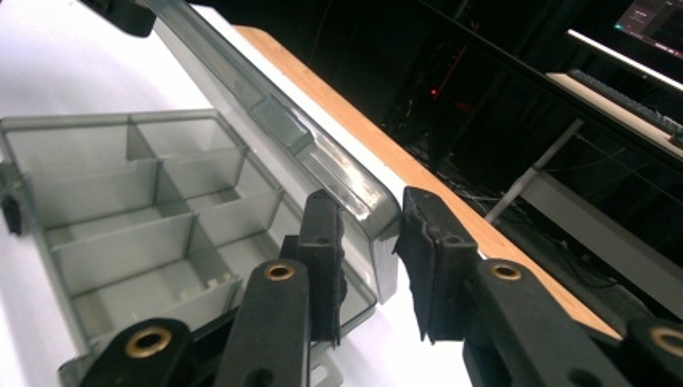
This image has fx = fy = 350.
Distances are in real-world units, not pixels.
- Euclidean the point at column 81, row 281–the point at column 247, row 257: 0.09 meters.
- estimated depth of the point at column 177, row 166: 0.23 meters.
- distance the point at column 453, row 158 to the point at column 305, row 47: 1.06 meters.
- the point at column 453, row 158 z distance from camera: 2.02 meters.
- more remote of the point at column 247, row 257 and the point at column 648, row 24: The point at column 648, row 24.
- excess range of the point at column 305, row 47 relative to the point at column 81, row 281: 1.28 meters.
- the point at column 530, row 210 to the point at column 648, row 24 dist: 0.91 meters.
